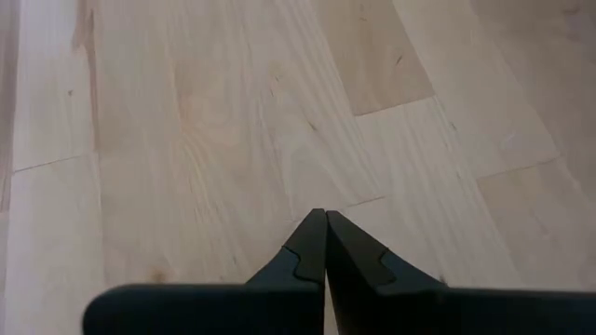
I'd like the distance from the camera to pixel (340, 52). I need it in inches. 7.0 inches
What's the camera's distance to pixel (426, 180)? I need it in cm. 15.0 centimeters
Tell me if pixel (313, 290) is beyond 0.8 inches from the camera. yep
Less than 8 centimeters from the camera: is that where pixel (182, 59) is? nope
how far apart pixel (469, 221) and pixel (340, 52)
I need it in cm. 11.6 centimeters
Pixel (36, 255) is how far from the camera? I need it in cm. 14.6 centimeters
